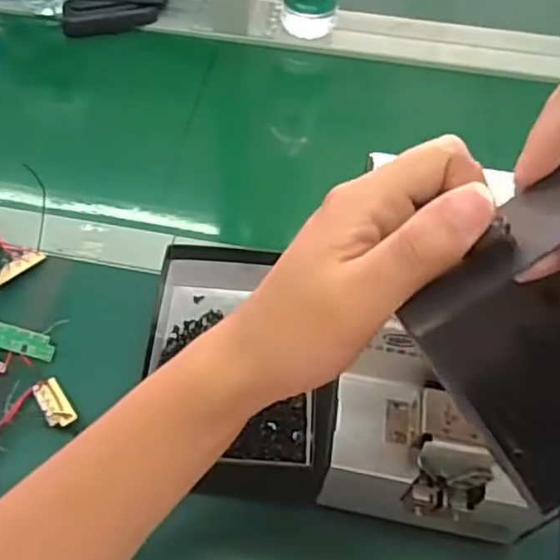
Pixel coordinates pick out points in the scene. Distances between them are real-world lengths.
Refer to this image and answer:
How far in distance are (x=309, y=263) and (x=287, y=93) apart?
24.34 inches

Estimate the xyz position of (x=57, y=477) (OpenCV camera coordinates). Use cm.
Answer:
(-9.9, 8.6, 28.4)

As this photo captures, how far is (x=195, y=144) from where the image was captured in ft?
2.86

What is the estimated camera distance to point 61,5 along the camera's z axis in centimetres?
74.3

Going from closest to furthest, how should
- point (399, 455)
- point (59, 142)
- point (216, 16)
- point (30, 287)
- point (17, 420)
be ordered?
point (399, 455) < point (17, 420) < point (30, 287) < point (216, 16) < point (59, 142)

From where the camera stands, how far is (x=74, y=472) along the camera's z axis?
0.28 metres

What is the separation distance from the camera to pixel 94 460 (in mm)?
274

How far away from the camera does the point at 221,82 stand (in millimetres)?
794

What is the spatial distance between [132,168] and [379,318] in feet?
2.54

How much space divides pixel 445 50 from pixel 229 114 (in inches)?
10.84

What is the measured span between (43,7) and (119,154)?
0.23m

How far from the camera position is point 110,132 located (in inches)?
34.98

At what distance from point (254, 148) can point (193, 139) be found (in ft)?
0.28

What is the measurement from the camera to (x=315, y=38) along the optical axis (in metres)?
0.73

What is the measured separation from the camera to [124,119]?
0.87 m

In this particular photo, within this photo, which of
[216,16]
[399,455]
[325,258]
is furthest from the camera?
[216,16]

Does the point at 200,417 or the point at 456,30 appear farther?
the point at 456,30

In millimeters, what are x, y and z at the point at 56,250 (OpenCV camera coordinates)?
(-189, -25, 526)

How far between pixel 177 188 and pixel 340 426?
619 millimetres

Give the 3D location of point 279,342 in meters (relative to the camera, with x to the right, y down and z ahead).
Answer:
(-0.001, 0.021, 0.233)

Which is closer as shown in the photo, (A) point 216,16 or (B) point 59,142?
(A) point 216,16

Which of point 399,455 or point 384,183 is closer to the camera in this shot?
point 384,183

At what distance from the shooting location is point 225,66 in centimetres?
77.6
